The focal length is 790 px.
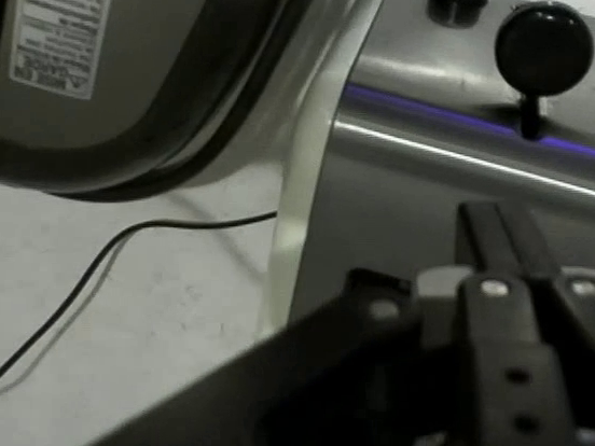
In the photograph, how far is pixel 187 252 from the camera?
0.535 m

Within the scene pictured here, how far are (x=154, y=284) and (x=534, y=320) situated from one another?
0.459 meters

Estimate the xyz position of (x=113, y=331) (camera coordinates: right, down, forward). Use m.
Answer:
(-0.133, 0.078, 0.591)

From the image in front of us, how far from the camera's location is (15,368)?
639 mm

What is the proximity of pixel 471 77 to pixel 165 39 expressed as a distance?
4.20 inches

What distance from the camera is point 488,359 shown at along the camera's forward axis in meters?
0.101

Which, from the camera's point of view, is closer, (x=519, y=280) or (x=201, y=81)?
(x=519, y=280)

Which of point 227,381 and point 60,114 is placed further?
point 60,114

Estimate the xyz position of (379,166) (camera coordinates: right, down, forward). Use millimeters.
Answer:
(27, -18, 252)

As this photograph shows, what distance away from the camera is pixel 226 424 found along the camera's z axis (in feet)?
0.319

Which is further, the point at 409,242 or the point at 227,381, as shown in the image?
the point at 409,242

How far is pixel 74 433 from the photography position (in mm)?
665

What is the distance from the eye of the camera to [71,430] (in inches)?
26.15

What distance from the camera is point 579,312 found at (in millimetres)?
120

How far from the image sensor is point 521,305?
0.403ft

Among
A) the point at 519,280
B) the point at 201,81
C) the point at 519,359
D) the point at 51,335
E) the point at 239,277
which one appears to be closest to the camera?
the point at 519,359

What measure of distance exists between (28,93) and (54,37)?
0.079 ft

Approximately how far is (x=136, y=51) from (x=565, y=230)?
14.7 cm

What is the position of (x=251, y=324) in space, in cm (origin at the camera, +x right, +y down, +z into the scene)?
(-3.1, 7.0, 55.6)

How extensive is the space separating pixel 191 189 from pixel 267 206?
5.0 centimetres

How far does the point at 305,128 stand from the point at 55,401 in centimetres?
46.5

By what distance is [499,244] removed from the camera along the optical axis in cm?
14.5

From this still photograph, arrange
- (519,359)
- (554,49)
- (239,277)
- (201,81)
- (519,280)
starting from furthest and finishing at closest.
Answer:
(239,277) → (201,81) → (554,49) → (519,280) → (519,359)
